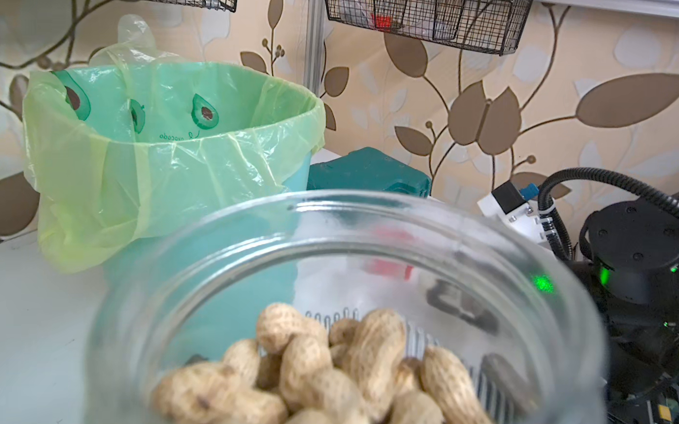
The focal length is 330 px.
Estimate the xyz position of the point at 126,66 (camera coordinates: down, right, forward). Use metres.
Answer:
(-0.145, -0.225, 0.337)

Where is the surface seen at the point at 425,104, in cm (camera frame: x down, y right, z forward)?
(-24.3, 20.7, 75.4)

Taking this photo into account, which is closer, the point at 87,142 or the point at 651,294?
the point at 87,142

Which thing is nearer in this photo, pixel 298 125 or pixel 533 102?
pixel 298 125

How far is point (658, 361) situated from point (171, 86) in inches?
23.82

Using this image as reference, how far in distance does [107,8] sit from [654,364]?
83.8cm

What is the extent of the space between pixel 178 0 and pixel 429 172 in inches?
24.24

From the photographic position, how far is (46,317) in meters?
0.40

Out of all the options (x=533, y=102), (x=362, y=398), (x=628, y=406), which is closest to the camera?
(x=362, y=398)

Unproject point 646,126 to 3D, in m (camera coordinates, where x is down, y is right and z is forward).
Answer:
(-0.139, 0.530, 0.537)

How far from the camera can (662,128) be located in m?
0.53

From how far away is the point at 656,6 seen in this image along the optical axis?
462 millimetres

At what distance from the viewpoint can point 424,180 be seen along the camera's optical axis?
68.6cm

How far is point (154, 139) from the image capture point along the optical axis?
0.39 m

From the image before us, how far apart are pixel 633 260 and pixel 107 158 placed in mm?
384

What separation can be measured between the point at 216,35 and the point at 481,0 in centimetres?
51.1

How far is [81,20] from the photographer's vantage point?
1.542 ft

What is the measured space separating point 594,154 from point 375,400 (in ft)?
2.39

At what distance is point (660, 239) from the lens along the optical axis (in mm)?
246

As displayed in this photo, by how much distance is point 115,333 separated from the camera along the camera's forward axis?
0.07 m

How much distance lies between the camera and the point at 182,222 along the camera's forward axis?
0.23m

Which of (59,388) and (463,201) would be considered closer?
(59,388)

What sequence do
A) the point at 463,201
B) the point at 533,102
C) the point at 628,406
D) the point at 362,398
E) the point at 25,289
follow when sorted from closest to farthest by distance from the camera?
the point at 362,398
the point at 628,406
the point at 25,289
the point at 533,102
the point at 463,201
